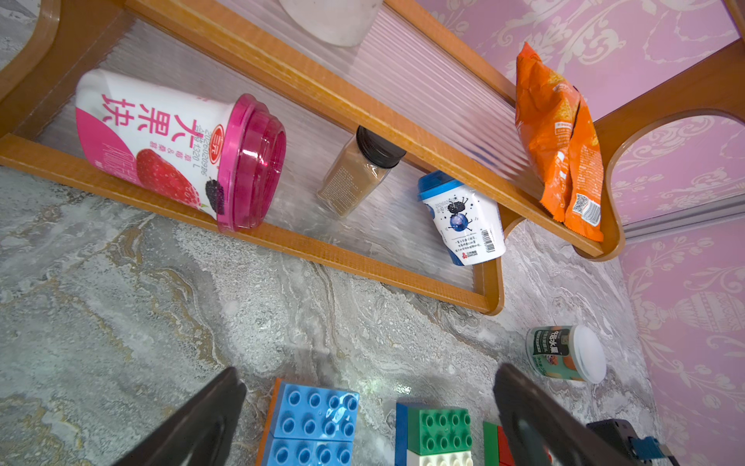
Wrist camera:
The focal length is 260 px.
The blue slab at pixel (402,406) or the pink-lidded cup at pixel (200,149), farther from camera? the blue slab
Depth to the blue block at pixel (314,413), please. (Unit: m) 0.20 m
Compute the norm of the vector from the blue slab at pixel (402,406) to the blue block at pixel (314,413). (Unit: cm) 11 cm
